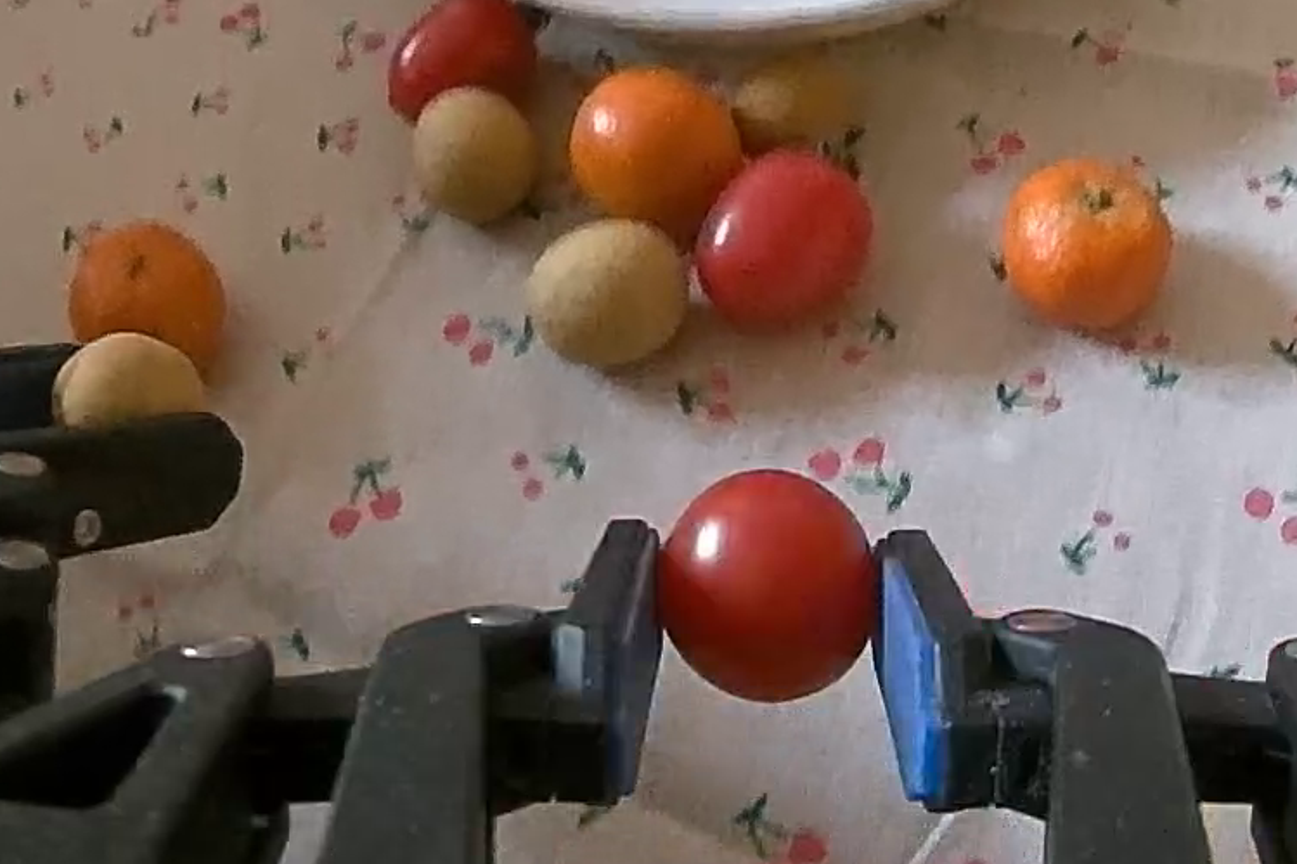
The way the small round red cherry tomato at pixel <769, 582> must go, vertically in the frame, to land at the small round tan fruit at pixel <606, 293> is up.
toward the small round red cherry tomato at pixel <769, 582>, the camera-relative depth direction for the small round tan fruit at pixel <606, 293>: closer
